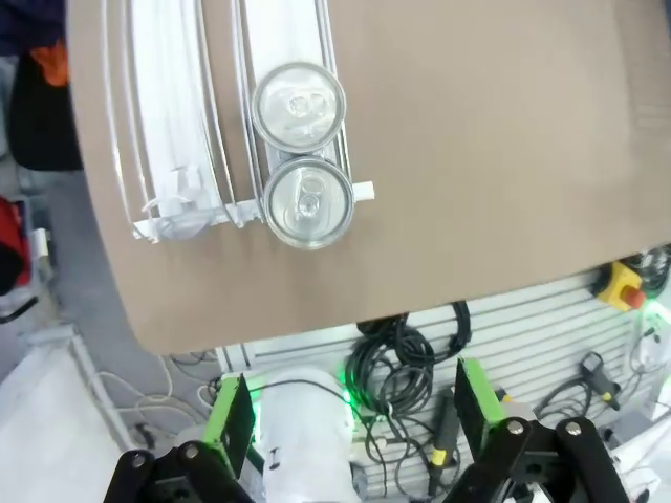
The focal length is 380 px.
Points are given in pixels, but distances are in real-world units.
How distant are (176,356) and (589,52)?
154.8cm

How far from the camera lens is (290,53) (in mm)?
323

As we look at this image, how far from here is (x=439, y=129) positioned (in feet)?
1.198

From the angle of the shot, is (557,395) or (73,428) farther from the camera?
(73,428)

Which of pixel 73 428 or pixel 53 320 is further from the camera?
pixel 53 320

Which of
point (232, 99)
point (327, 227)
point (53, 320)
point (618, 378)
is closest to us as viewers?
point (327, 227)

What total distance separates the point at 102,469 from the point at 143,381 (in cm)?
47.1

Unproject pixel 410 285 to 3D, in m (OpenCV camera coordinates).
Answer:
(0.081, 0.031, 0.415)

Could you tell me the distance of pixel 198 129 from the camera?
336mm

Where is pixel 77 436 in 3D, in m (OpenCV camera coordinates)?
(-1.058, 0.729, 1.175)

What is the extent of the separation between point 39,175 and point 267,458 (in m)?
1.374

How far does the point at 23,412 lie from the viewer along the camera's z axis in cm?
93.5

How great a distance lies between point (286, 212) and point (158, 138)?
0.200m

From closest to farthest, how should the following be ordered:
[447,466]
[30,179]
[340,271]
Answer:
[340,271] < [447,466] < [30,179]

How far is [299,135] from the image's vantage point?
8.40 inches

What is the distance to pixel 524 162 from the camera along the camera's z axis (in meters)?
0.384

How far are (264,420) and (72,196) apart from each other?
1.185 meters

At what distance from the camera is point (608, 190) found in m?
0.404

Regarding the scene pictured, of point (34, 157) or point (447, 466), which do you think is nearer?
point (447, 466)

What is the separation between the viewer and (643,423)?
73.0cm

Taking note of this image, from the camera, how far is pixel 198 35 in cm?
30.6

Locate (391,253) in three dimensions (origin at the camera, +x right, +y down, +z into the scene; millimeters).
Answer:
(58, -5, 401)

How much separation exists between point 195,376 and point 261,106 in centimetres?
144.3
